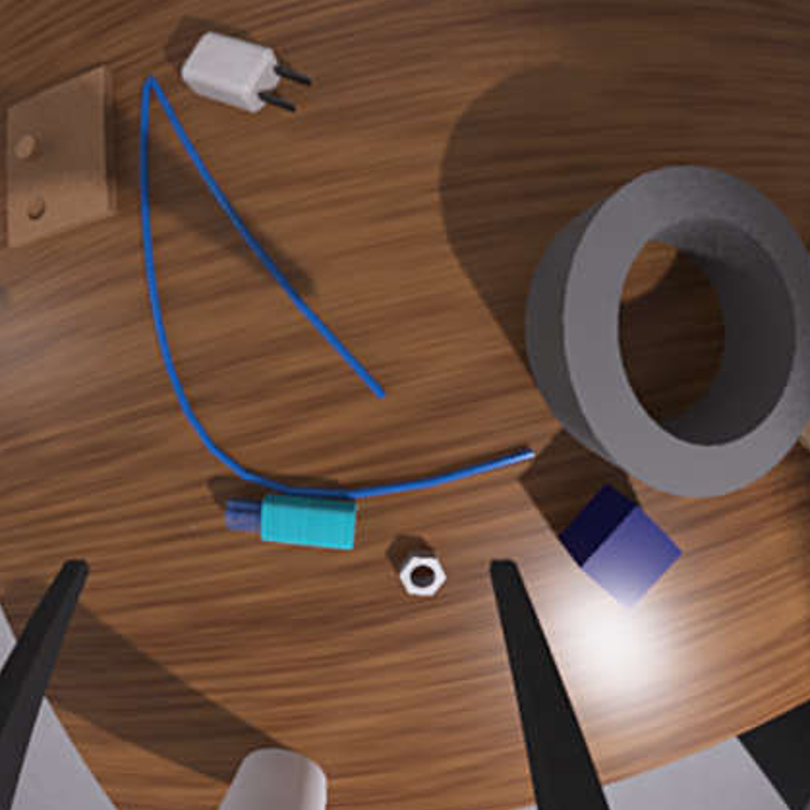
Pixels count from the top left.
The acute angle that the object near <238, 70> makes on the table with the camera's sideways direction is 27°.
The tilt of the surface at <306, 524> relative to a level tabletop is 0°.
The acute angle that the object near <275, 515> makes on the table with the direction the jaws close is 6°.
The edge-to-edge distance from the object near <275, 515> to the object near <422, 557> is 22 mm.
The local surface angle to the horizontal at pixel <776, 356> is 90°.
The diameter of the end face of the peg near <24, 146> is 11 mm.
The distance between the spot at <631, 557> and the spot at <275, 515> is 136 mm.
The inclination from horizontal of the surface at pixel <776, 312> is 90°.
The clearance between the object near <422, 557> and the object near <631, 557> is 49 mm.
